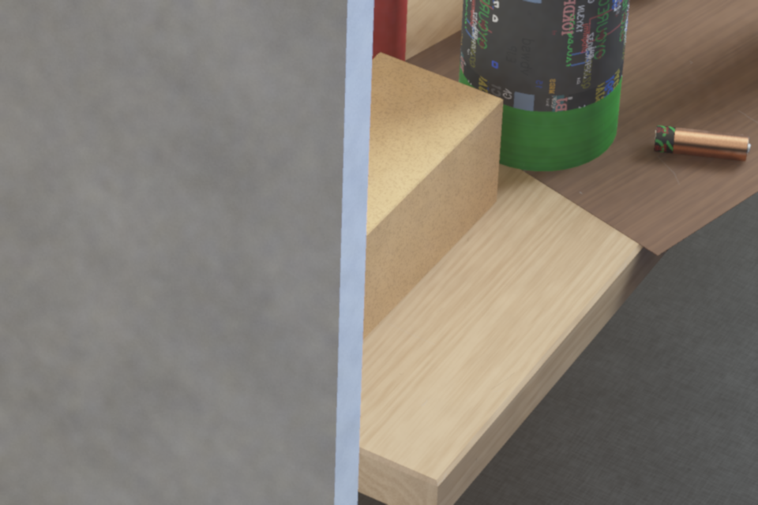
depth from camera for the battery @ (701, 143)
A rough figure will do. 1.7 m
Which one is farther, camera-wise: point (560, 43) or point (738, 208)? point (738, 208)
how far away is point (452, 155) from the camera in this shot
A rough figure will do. 1.6 m
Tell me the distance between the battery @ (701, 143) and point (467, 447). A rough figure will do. 0.3 m
